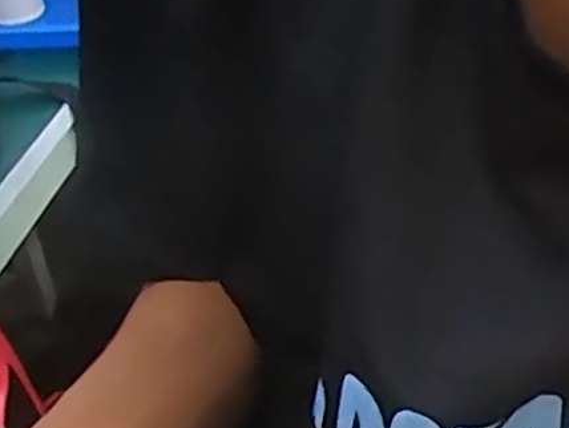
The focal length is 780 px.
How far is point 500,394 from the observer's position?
0.200m

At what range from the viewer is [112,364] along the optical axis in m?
0.323

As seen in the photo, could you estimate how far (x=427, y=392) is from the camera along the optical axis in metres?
0.206

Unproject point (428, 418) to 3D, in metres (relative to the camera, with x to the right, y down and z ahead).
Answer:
(0.039, 0.055, 0.208)

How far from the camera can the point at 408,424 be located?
0.693 ft

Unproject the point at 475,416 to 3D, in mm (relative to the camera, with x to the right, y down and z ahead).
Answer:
(51, 54, 203)

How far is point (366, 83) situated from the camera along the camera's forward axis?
0.200 m

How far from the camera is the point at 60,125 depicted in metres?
0.633

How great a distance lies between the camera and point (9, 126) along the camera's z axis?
2.023 feet

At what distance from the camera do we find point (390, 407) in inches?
8.39

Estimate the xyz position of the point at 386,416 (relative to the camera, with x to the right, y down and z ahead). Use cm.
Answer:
(2.9, 5.7, 21.5)

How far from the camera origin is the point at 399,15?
0.644ft
